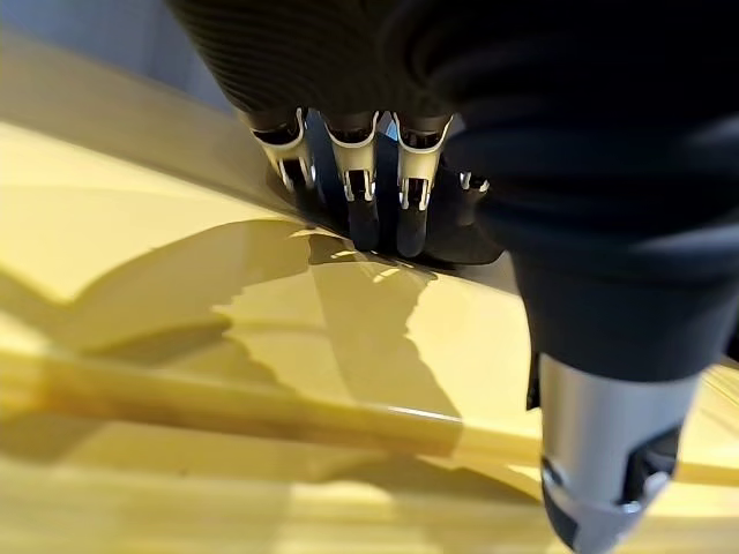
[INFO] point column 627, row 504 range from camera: 2.8 in.
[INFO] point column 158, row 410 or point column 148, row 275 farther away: Point column 148, row 275.
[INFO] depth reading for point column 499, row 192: 2.4 in.
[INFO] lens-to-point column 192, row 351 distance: 3.7 in.
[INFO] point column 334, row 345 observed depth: 4.5 in.
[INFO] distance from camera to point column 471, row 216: 7.1 in.
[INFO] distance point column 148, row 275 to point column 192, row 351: 1.3 in.
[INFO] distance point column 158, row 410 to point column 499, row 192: 3.5 in.
